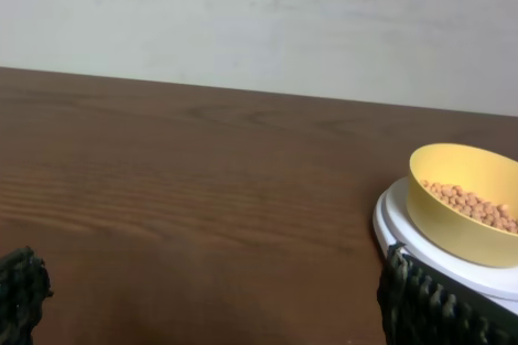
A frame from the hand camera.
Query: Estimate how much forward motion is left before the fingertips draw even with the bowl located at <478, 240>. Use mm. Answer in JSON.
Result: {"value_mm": 128}
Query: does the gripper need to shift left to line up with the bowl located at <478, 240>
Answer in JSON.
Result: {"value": false}
